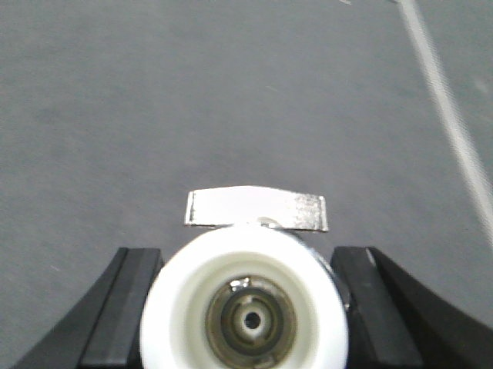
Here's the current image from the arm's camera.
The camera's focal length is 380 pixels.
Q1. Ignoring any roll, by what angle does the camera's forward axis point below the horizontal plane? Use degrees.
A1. 60

